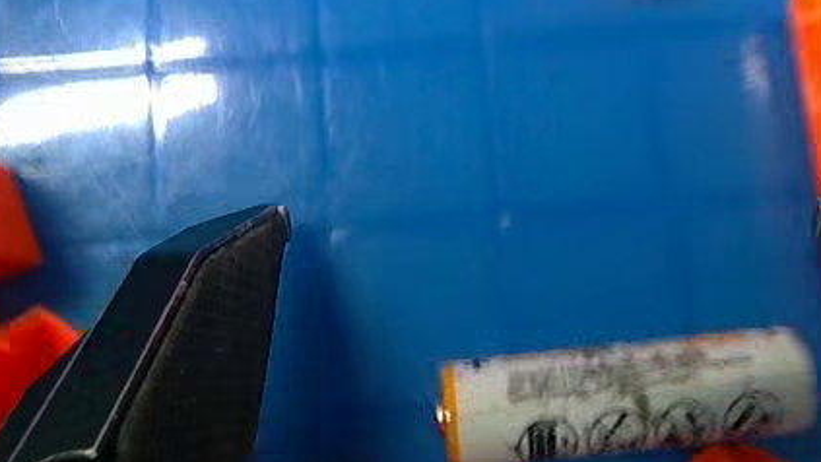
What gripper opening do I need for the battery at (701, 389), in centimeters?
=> 1.4 centimeters
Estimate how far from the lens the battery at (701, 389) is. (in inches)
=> 3.9 inches
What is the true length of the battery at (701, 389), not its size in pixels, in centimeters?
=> 5.0 centimeters
